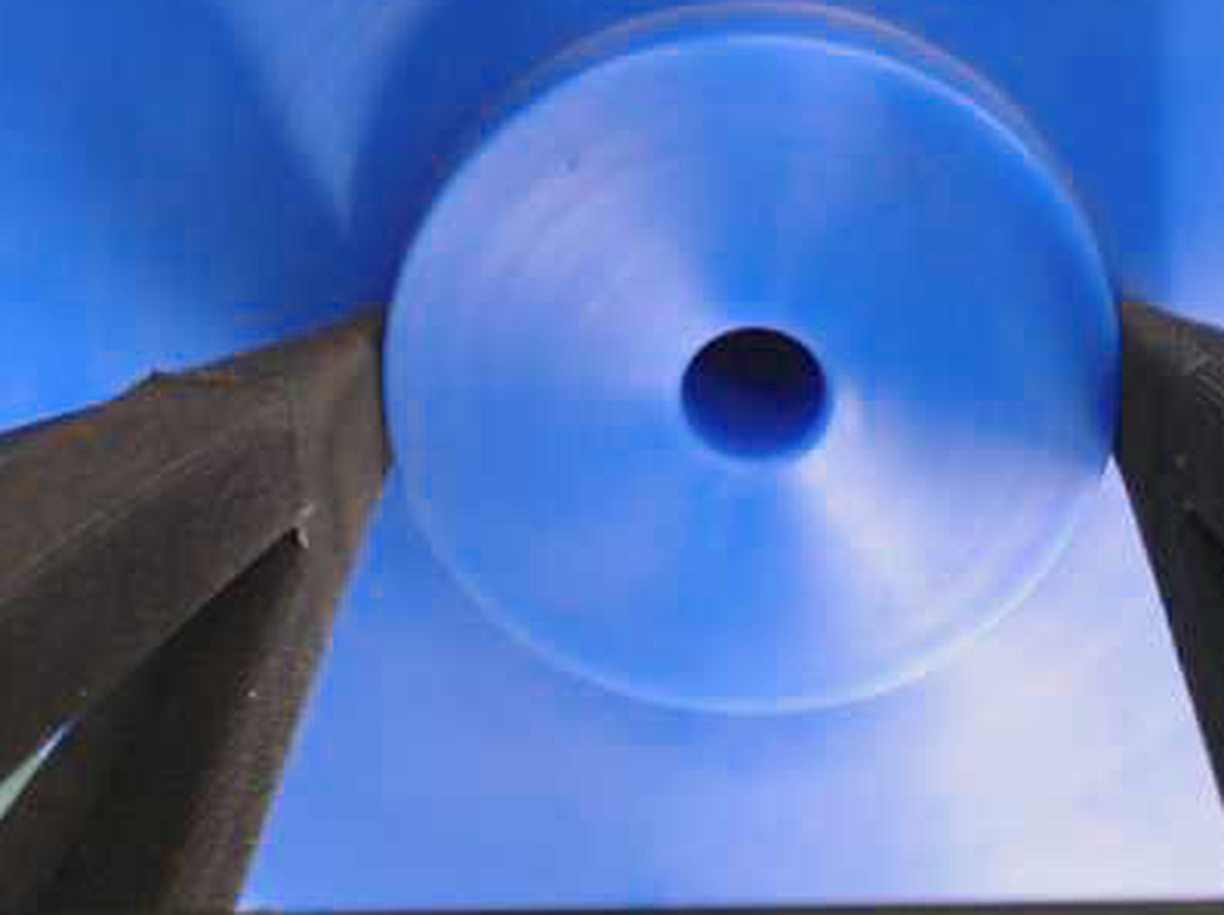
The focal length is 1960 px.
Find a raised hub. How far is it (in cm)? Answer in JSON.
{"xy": [750, 534], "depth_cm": 16.8}
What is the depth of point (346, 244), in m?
0.169
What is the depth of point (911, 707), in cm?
18.6
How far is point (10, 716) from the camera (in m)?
0.103
